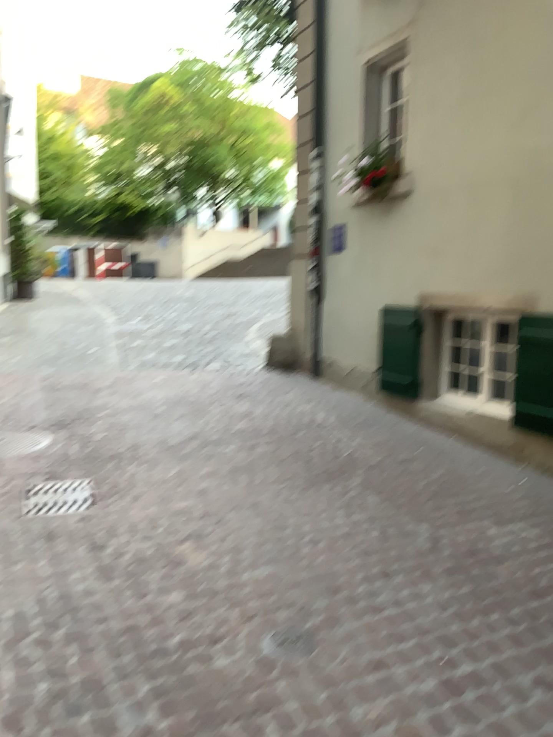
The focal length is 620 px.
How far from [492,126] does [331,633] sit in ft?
12.3

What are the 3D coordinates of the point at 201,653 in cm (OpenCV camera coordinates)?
(-29, 108, 232)

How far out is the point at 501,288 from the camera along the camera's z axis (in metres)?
4.63

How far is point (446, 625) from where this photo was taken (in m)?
2.53

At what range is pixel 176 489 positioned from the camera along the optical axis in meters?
3.94

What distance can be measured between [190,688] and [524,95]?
4168 mm

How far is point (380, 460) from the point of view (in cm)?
455

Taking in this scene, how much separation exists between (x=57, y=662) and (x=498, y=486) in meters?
2.88

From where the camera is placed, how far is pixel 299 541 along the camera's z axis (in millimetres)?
3260

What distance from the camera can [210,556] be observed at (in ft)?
10.1

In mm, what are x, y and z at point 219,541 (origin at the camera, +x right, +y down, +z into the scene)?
(-308, 917, 3240)

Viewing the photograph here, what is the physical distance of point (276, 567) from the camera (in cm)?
298

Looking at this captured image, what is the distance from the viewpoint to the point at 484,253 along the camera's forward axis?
4.72 metres

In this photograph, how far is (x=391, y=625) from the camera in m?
2.53

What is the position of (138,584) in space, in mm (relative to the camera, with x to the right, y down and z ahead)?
(-629, 985, 2789)

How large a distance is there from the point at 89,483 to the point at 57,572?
1.17 m

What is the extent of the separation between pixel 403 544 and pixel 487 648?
2.90 feet
